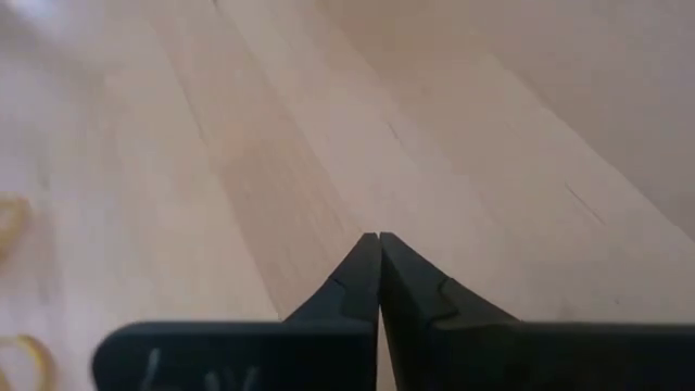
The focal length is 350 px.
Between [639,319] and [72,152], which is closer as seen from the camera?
[639,319]

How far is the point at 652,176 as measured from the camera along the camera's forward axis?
12.8 cm

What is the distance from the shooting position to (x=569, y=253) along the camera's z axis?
0.125 meters

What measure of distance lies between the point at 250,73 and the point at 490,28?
12.7 cm

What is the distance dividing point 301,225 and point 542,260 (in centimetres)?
9.5

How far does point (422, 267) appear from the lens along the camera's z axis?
0.262 ft

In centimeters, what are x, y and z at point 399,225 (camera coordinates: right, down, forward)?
(2.2, 1.2, 14.4)

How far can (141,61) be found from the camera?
222 millimetres

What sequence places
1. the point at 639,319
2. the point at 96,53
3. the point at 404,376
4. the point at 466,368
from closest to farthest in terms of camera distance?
the point at 466,368 < the point at 404,376 < the point at 639,319 < the point at 96,53

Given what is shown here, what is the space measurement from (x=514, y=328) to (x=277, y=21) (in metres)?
0.213

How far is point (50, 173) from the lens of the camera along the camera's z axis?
0.204 m

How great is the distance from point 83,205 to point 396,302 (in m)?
0.188

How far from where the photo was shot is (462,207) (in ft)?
0.461

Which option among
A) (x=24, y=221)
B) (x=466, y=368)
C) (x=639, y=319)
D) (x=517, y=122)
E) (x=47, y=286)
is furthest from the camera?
(x=24, y=221)

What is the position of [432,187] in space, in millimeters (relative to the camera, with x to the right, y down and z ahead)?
(36, -4, 147)

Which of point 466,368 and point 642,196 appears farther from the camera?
point 642,196

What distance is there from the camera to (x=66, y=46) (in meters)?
0.249

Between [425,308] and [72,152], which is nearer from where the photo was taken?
[425,308]

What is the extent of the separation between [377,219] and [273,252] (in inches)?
1.86

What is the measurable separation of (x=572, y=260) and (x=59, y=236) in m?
0.241

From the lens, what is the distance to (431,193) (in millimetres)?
146

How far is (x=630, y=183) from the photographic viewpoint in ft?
0.424

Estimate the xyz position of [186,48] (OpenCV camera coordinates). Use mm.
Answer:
(-99, -92, 217)
